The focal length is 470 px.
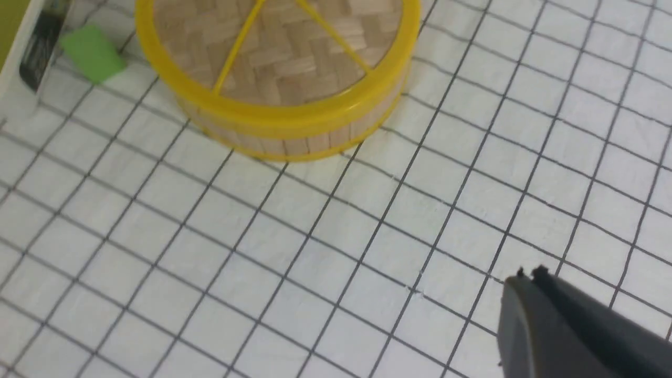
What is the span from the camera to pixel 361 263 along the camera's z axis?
40.1 centimetres

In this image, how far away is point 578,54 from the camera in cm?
46.0

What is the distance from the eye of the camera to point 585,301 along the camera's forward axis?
0.100 meters

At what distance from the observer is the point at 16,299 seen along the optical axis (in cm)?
40.2

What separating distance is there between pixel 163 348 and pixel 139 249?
0.087 metres

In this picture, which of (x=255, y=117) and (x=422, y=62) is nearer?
(x=255, y=117)

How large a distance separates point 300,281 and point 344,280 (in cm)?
3.7

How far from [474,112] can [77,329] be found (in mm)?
392

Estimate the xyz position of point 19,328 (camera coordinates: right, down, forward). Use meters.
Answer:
(-0.262, 0.113, 0.394)

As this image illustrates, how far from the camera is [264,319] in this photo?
0.390 m

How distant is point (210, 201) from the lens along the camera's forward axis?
42.3 centimetres

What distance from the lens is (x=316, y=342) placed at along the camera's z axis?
1.256ft

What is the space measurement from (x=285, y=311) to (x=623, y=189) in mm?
308

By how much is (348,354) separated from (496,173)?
20.1 centimetres

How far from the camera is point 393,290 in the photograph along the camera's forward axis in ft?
1.290

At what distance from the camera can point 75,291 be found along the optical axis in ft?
1.318

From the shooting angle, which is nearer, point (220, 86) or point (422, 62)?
point (220, 86)

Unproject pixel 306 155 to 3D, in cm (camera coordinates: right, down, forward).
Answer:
(-2.6, -3.2, 41.2)

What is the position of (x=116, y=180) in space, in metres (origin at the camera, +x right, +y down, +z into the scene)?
(-0.198, -0.011, 0.431)

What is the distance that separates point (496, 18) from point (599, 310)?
0.440 metres
